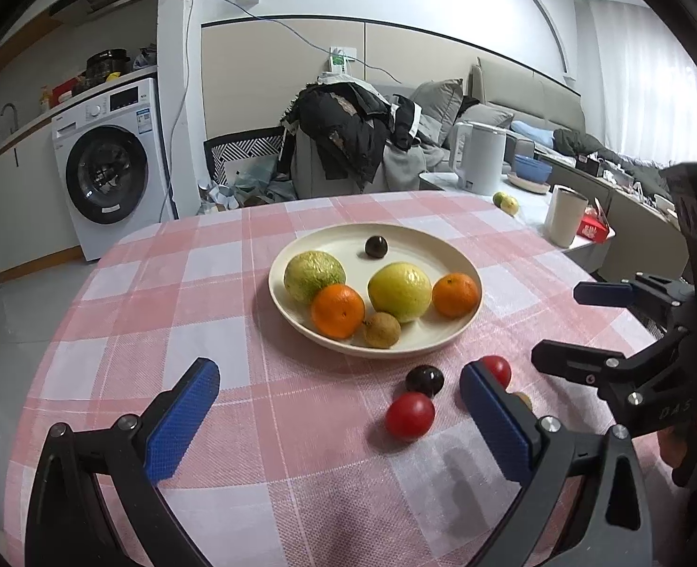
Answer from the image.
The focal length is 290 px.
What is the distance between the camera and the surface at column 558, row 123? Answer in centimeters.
About 209.9 cm.
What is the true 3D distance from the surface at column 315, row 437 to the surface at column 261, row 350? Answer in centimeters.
About 8.9 cm.
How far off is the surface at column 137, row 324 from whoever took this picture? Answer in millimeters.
About 239 mm.
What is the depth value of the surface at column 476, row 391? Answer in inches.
About 3.6 in.
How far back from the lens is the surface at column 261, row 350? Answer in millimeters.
About 227 mm.
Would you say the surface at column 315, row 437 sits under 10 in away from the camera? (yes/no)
Yes.
